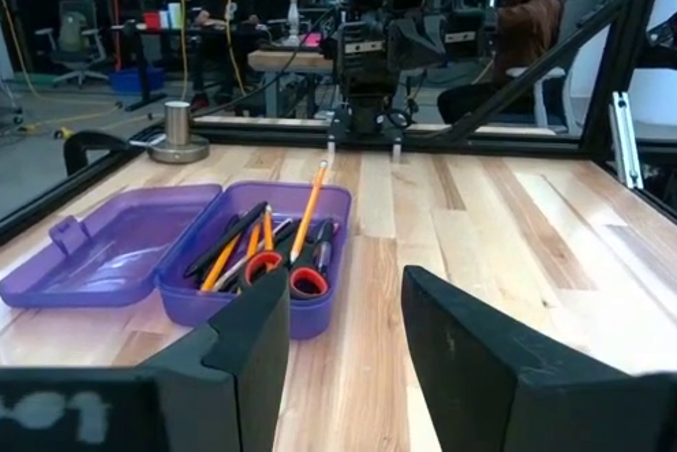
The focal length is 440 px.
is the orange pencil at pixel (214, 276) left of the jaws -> Yep
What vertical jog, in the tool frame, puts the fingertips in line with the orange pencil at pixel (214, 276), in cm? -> down: 13
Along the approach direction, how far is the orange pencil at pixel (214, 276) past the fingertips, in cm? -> 24
